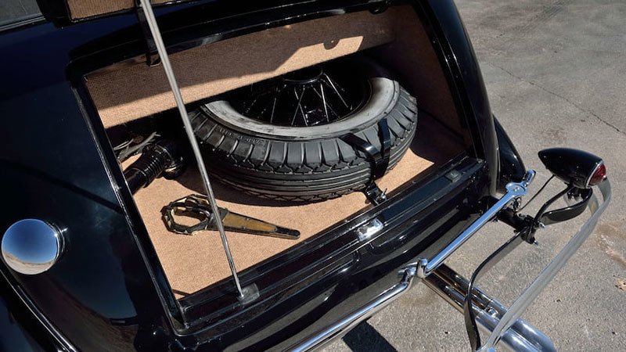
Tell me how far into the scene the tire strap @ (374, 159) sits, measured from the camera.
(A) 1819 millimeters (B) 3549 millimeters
A
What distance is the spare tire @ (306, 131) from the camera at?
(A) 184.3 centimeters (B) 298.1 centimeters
A
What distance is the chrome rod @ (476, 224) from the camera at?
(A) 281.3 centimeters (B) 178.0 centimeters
B
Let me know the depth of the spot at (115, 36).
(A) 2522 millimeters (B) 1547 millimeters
B
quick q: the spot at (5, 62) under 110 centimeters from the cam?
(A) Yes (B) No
B
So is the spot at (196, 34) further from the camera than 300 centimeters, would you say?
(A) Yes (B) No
B
